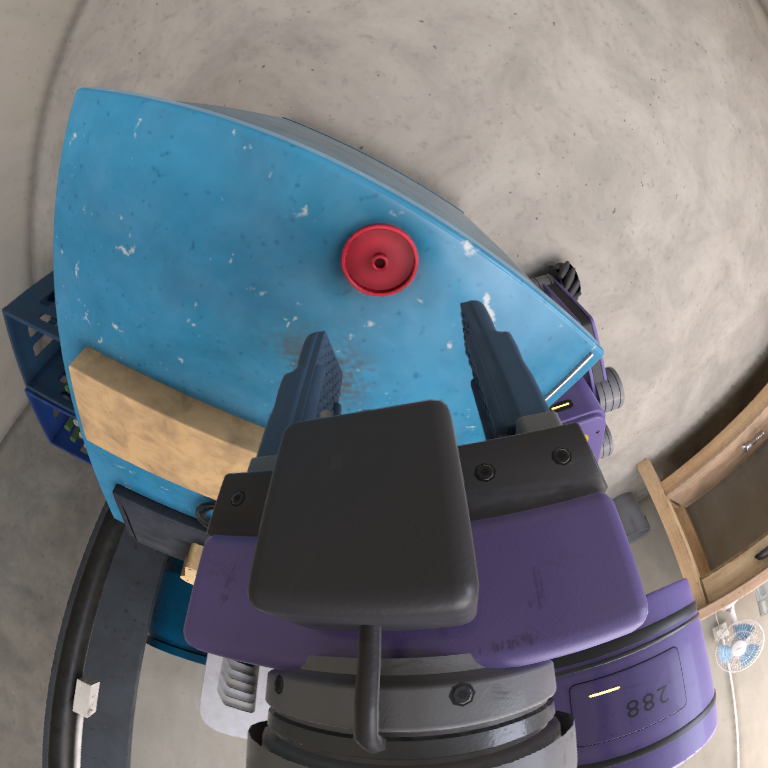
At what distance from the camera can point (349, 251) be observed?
0.169 metres

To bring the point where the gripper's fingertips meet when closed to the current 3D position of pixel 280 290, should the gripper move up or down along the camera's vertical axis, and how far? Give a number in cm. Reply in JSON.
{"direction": "up", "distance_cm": 3.5}

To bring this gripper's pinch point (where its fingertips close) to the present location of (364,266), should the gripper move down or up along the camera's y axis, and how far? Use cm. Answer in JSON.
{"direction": "up", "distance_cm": 4.4}

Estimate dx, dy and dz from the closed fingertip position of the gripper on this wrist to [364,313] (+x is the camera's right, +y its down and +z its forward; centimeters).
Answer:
(-1.8, -2.2, 4.0)

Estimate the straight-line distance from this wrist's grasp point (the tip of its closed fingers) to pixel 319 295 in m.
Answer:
0.064

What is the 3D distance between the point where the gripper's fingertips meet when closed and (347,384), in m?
0.087

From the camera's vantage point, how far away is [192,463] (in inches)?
10.08

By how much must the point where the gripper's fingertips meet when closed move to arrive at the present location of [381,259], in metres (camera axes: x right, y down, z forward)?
(-0.008, -0.047, 0.016)

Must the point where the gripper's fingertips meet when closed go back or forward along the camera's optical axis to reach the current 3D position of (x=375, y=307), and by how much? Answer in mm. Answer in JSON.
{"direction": "forward", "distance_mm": 38}

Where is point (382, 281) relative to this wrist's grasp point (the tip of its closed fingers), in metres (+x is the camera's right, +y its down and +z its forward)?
(-0.007, -0.037, 0.025)

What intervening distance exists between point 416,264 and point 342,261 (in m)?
0.040

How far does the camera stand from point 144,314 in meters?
0.191

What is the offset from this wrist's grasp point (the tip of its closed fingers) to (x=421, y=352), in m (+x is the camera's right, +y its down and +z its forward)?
(0.018, 0.000, 0.059)

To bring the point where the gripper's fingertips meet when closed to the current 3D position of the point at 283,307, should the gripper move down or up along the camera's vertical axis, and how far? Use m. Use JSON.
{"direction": "up", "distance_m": 0.026}

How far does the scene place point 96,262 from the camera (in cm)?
16.0

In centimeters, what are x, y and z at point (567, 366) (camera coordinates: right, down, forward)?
(13.9, -1.3, 22.3)

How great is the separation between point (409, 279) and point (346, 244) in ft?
0.130

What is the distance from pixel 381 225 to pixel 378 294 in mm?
40

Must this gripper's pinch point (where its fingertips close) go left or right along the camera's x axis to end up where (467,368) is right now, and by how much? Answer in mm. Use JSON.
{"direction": "right", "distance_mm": 52}

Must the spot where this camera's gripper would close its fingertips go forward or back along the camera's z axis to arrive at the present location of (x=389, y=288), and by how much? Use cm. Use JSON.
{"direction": "forward", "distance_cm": 2.7}
